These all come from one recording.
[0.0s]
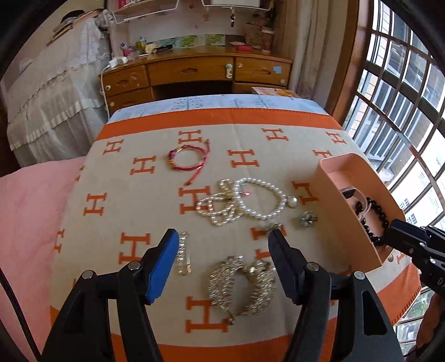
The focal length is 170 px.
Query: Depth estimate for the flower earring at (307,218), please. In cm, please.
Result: 21.0
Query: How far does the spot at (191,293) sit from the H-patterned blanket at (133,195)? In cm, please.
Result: 16.4
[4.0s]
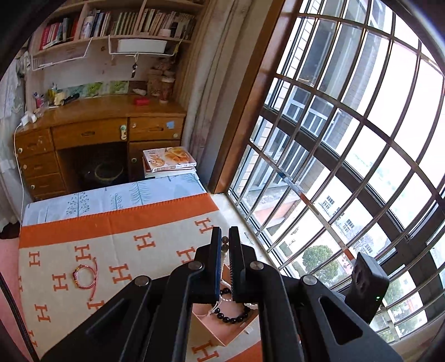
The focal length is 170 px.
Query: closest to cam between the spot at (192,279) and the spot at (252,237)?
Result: spot at (192,279)
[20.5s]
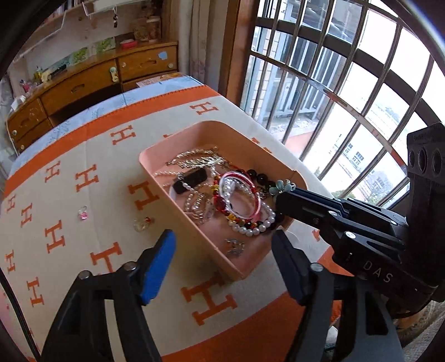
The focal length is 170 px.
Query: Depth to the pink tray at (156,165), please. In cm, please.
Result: 21.7
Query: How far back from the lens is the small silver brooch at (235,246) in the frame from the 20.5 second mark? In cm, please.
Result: 18.0
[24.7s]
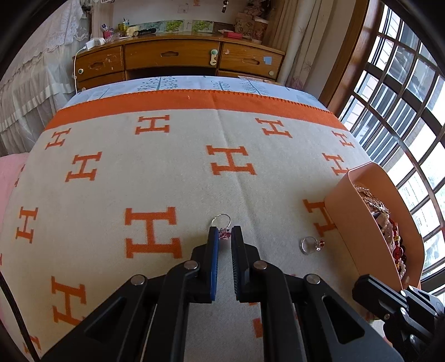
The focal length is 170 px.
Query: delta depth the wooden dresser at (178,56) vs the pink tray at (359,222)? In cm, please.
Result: 51.6
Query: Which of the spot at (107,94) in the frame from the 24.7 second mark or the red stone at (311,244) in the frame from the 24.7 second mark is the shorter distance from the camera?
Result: red stone at (311,244) in the frame from the 24.7 second mark
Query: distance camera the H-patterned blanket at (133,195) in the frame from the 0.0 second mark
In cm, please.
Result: 23.8
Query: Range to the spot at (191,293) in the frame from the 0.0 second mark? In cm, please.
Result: 16.1
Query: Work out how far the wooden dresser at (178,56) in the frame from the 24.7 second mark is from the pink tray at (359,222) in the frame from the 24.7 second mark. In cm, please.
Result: 92.8
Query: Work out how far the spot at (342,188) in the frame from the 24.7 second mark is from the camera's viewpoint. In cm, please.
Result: 14.1
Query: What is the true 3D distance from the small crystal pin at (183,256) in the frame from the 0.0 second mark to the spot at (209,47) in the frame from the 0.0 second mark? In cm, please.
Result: 134.0
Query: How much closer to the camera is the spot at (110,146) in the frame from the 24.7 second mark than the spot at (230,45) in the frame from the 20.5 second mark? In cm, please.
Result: 40.7
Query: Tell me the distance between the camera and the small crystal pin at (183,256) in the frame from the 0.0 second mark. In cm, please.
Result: 18.7
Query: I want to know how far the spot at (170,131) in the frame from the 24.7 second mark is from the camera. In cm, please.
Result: 19.9
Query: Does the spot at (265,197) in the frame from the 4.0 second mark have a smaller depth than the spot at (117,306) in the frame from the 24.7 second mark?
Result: no
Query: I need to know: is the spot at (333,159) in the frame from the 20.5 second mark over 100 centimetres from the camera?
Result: no
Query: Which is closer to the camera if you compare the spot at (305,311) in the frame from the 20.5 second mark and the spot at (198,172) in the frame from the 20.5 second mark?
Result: spot at (305,311) in the frame from the 20.5 second mark
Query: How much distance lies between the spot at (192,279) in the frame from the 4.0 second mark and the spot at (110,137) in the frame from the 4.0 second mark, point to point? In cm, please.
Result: 100.3
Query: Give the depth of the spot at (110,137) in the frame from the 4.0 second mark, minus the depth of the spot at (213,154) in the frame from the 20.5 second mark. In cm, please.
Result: 54.6
